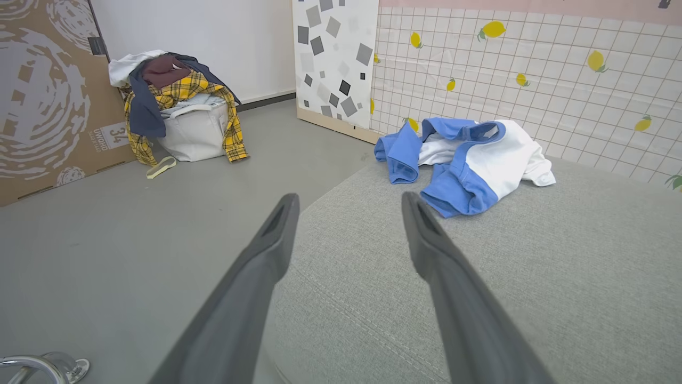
[request] Based on this photo, what's the distance between the surface at (365, 328) and the surface at (119, 76)?
[A] 0.322m
[B] 0.167m
[C] 1.199m
[D] 0.621m
[reply] [C]
[request] Please tell me the depth of the surface at (449, 51) as seen from the camera.
[A] 1.959m
[B] 0.960m
[reply] [B]
[request] distance from camera to the surface at (520, 245)?
[A] 0.409m
[B] 0.284m
[reply] [B]
[request] For the log: distance between the surface at (560, 117) and the surface at (520, 245)?
[A] 0.580m
[B] 0.814m
[C] 1.142m
[D] 1.602m
[reply] [B]
[request] How far into the scene is the surface at (119, 76), counting from the camera?
[A] 0.919m
[B] 1.804m
[reply] [A]
[request] Depth to the surface at (502, 342), please.
[A] 0.052m
[B] 0.125m
[C] 0.081m
[D] 0.195m
[reply] [A]
